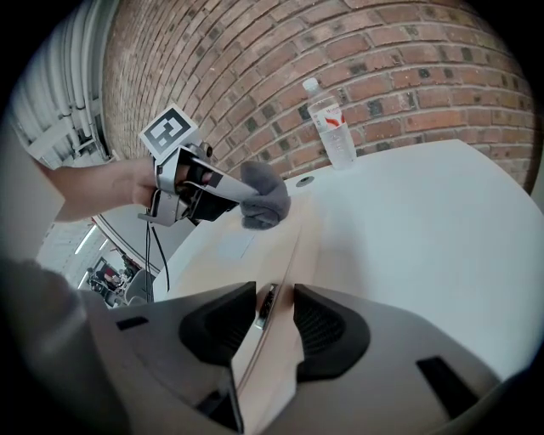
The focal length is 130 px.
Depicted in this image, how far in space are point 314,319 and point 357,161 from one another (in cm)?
37.7

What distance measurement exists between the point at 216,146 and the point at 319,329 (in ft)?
2.095

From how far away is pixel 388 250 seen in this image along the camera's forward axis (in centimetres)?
12.1

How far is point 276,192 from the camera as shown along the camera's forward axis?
0.191m

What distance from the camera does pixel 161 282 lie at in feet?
1.500

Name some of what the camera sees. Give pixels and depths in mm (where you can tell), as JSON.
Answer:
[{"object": "white table", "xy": [409, 222]}, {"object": "flat board", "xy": [263, 263], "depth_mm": 129}]

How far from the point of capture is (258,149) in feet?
1.434

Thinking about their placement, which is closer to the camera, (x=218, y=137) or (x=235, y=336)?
(x=235, y=336)

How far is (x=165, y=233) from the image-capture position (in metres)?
0.864

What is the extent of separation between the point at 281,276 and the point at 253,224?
86mm

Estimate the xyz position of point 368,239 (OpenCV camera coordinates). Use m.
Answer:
(0.125, 0.024, 0.146)

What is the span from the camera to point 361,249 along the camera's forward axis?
0.143 m

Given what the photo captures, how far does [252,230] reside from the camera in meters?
0.177

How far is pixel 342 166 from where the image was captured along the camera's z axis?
0.950 feet

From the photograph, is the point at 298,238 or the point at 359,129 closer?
the point at 298,238

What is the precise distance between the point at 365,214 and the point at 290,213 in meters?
0.119

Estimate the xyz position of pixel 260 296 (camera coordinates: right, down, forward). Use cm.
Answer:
(-1.2, 6.9, 10.8)

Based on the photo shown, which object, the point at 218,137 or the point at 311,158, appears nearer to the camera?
the point at 311,158
